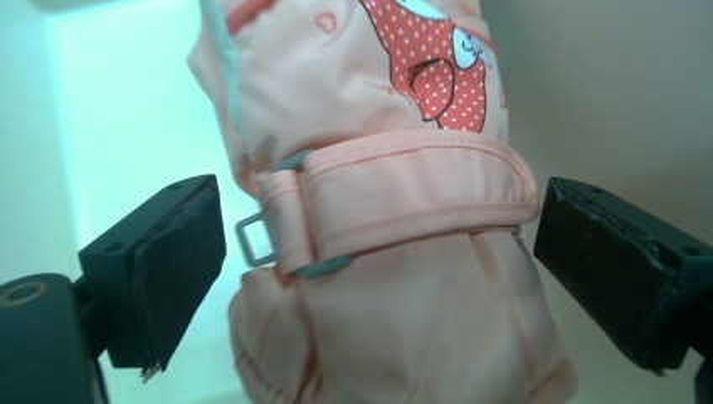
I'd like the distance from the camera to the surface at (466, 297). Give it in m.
About 0.075 m from the camera.
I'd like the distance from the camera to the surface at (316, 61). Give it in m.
About 0.085 m from the camera.
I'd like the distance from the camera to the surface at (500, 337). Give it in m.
About 0.078 m from the camera.
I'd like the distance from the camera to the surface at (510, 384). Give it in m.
About 0.076 m from the camera.
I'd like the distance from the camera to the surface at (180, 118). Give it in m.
About 0.178 m from the camera.
